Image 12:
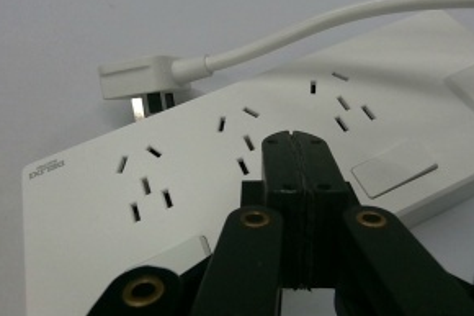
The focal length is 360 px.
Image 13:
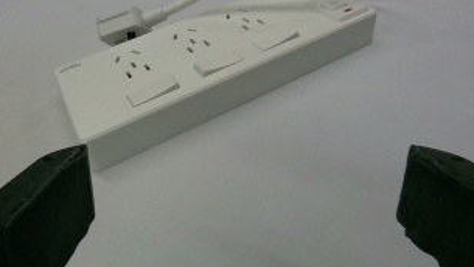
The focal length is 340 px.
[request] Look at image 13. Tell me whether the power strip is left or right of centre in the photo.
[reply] left
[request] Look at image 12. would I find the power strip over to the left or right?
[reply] right
